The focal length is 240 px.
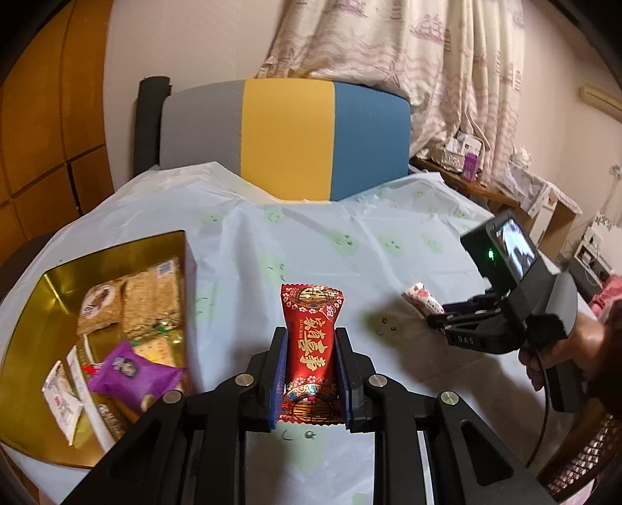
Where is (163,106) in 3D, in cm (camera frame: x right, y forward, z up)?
(-64.2, 71.9, 72.7)

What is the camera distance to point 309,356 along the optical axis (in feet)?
0.34

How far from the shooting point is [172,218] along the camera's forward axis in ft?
1.34

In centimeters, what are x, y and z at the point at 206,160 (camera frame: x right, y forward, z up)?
(-42.1, 84.6, 45.6)

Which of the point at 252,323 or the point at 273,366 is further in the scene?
the point at 252,323

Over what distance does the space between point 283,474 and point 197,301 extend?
200 mm

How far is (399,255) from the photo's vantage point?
0.37m

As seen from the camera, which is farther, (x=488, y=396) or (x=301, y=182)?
(x=301, y=182)

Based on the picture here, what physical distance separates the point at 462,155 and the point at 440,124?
0.771 feet

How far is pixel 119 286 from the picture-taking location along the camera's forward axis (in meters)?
0.23

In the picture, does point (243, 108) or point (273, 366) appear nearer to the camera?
point (273, 366)

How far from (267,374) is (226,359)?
0.478 ft

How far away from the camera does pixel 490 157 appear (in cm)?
99.2

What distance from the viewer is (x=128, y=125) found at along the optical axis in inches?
33.83

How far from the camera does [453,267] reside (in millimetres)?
358

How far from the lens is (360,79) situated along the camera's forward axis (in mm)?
792

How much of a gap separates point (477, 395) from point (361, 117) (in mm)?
1035

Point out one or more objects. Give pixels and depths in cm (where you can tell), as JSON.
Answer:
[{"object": "rose packet", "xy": [421, 301], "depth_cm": 27.2}, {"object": "gold-lined snack box", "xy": [58, 268]}, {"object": "red snack packet", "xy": [311, 330], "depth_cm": 11.2}]
